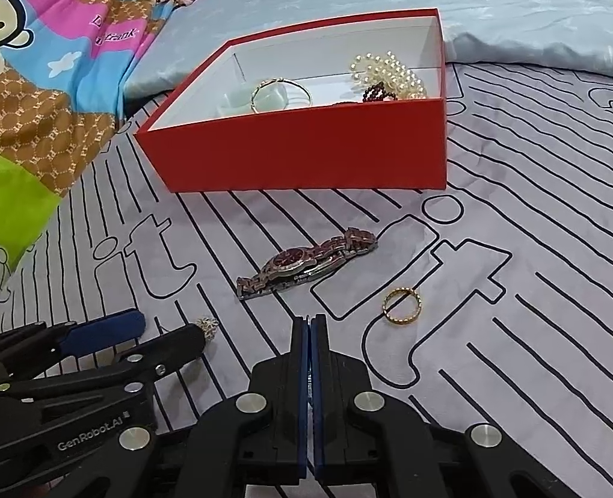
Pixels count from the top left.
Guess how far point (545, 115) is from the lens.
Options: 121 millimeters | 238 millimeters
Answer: 238 millimeters
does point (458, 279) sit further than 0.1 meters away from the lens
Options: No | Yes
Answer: Yes
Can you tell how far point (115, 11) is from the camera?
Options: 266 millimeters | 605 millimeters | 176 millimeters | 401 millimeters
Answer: 605 millimeters
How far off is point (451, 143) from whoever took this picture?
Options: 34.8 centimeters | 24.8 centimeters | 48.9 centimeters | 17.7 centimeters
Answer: 24.8 centimeters
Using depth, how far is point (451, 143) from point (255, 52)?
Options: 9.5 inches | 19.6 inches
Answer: 9.5 inches
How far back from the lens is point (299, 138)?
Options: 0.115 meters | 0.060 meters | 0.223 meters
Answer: 0.223 meters
